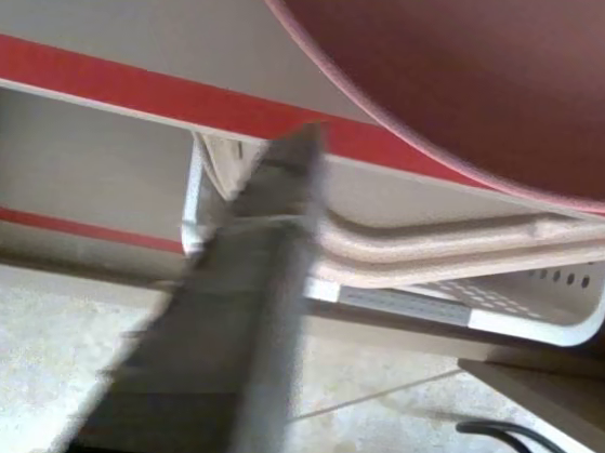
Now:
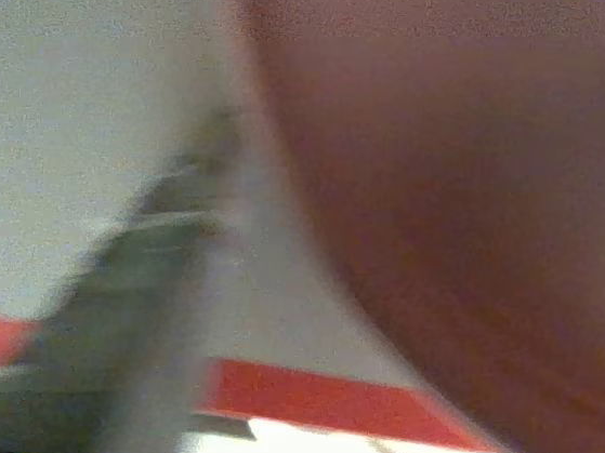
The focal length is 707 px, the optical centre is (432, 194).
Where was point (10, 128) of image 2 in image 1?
out of view
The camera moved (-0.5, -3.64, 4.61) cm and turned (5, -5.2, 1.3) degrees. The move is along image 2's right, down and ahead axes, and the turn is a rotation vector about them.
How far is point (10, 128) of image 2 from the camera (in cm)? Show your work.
In image 1: out of view, so can't triangulate
Estimated depth: about 11.0 cm
